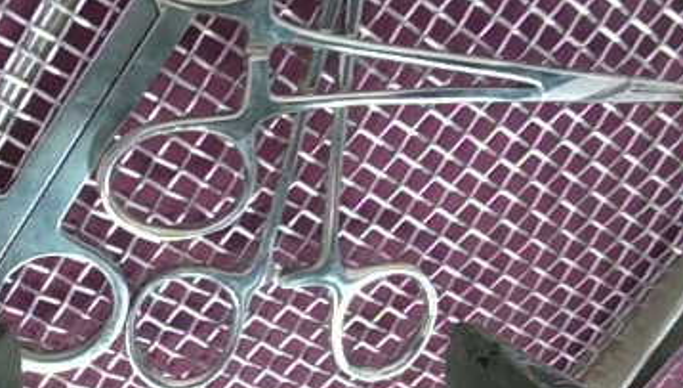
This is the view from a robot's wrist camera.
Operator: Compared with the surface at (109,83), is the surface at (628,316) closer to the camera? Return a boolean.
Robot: false
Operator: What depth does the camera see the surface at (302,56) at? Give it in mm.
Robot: around 151 millimetres
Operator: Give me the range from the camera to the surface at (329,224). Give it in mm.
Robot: around 163 millimetres
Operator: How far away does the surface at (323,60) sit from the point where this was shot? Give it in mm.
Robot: around 149 millimetres
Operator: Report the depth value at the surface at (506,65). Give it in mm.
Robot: around 165 millimetres
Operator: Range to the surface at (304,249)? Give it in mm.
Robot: around 167 millimetres
